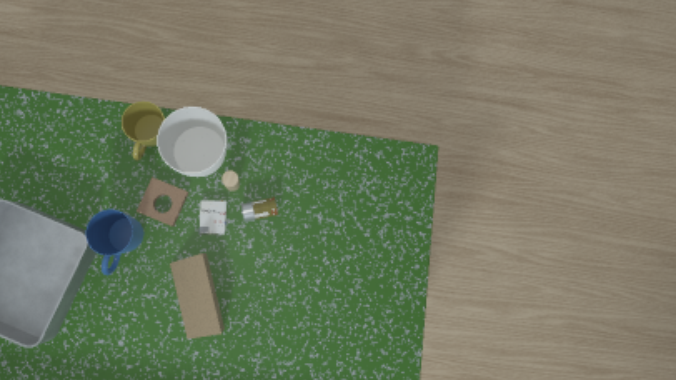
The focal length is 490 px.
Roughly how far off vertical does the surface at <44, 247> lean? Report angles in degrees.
90°.
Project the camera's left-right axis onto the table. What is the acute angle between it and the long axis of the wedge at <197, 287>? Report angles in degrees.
74°.
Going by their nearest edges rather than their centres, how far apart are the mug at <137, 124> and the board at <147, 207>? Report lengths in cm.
3.8 cm.
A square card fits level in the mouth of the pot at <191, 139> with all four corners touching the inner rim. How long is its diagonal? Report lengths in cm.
11.1 cm.
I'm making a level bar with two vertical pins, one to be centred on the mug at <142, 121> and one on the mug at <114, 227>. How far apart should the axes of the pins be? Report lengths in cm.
19.7 cm.
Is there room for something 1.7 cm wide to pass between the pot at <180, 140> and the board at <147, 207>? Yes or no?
Yes.
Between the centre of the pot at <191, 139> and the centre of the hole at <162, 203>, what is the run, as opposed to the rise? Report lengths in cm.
11.6 cm.
